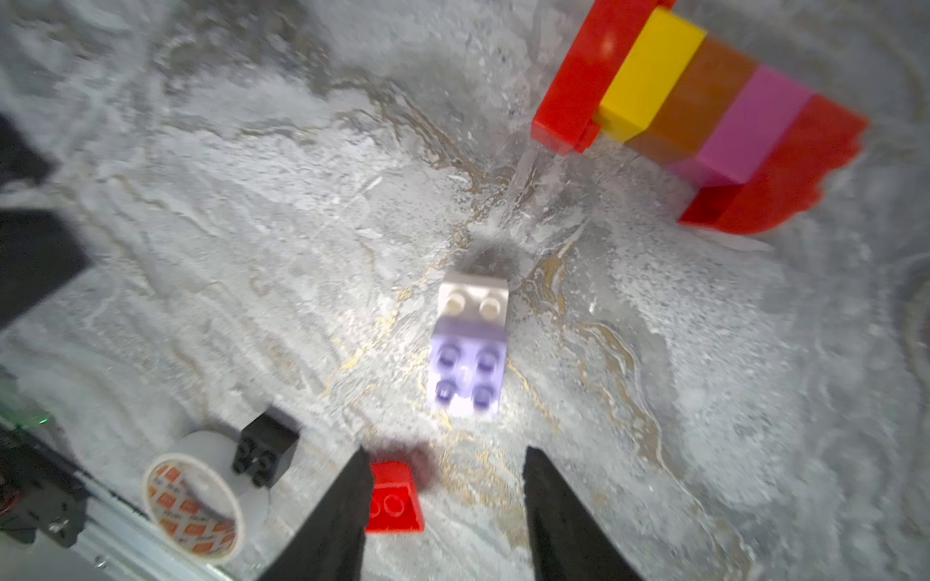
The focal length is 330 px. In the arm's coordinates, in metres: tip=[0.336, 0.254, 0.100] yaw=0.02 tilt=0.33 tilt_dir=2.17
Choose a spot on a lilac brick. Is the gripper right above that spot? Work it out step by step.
Lilac brick: pixel (770, 101)
Where the gripper would land: (483, 348)
Error right in the image ≈ 0.098 m
Error up in the image ≈ 0.104 m
Image right, in the arm's axes = (cos(yaw), sin(yaw)) = (cos(0.02), sin(0.02)) = (1.000, 0.020)
Image up, in the arm's axes = (-sin(yaw), cos(yaw)) = (-0.020, 1.000)
Move = error right · image right + error up · image up = 0.098 · (1.000, 0.020) + 0.104 · (-0.020, 1.000) = (0.096, 0.106) m
New position = tip + move = (0.336, 0.254) + (0.096, 0.106) = (0.432, 0.360) m
Distance to move = √(0.096² + 0.106²) = 0.143 m
Lined up (within 0.02 m)? 0.143 ≥ 0.02, so no
